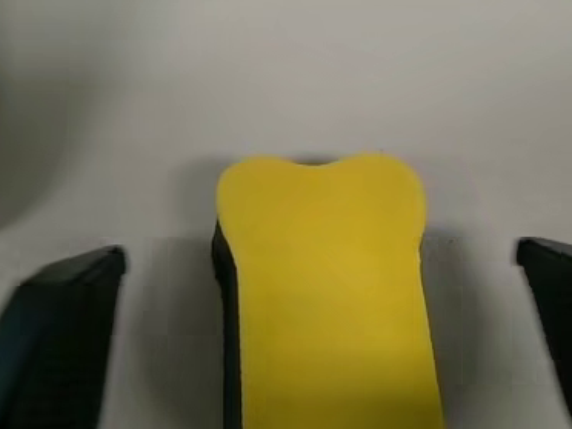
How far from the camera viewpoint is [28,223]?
0.110 metres

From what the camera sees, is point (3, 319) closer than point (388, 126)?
Yes

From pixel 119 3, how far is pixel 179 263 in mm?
52

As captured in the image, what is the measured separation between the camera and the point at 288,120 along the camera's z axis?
0.122 meters

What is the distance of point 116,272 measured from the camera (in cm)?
9.3

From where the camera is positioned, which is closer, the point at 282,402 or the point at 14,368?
the point at 14,368

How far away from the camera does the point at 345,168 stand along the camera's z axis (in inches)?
4.16

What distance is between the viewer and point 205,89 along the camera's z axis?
0.391 ft

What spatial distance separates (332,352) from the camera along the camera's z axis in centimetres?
9.5

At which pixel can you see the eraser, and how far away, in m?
(335, 359), 0.094 m

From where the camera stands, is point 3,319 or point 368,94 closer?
point 3,319

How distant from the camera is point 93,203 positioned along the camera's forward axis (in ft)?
0.371

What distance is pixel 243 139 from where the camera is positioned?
0.120 metres

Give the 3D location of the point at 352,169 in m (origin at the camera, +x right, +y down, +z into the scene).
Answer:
(0.011, -0.008, 0.106)

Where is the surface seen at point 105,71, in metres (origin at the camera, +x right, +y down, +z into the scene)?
(-0.035, -0.028, 0.115)

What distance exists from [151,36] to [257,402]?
7.2 cm

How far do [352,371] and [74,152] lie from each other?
0.065 meters
